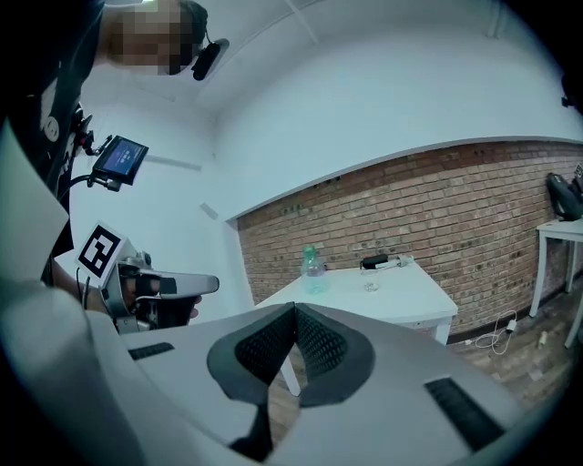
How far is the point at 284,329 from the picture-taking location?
0.09 meters

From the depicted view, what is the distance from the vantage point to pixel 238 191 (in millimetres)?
1322

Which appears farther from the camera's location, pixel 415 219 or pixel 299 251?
pixel 299 251

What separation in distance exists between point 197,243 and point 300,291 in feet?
4.03

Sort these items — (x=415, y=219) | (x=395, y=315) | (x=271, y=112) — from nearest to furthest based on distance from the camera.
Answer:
(x=395, y=315) → (x=415, y=219) → (x=271, y=112)

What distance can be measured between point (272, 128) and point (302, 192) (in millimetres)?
670

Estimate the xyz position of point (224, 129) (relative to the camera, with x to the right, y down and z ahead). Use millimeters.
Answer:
(-932, -1427, 1434)

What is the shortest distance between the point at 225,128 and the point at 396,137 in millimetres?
1921

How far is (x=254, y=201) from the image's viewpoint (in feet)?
3.97

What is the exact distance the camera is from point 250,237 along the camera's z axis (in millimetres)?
1482

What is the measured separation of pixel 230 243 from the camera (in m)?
1.49

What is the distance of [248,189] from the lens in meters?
1.25

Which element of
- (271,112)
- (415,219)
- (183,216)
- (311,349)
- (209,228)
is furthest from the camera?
(209,228)

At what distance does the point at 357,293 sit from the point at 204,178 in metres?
1.88

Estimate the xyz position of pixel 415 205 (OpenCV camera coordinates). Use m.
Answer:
(0.779, -0.204, 0.704)

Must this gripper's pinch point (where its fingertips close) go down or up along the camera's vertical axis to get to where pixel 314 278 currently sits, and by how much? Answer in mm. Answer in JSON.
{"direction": "down", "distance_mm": 158}

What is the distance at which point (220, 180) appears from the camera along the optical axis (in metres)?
1.49

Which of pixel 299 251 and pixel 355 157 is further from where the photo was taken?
pixel 299 251

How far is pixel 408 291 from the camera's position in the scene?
16.90 inches

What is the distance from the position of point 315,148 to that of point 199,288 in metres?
1.05

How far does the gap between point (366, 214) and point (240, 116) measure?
5.817 ft

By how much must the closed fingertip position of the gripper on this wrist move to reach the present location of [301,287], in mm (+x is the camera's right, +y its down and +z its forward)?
(46, 254, 703)

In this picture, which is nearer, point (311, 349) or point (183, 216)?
point (311, 349)

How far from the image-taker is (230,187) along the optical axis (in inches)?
54.98

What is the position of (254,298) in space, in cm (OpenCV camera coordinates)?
(-48.3, 74.9, 153.6)

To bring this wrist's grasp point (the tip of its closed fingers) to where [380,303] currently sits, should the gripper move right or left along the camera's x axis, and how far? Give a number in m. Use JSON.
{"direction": "right", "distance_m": 0.323}

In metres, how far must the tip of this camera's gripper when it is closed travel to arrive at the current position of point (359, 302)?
0.50
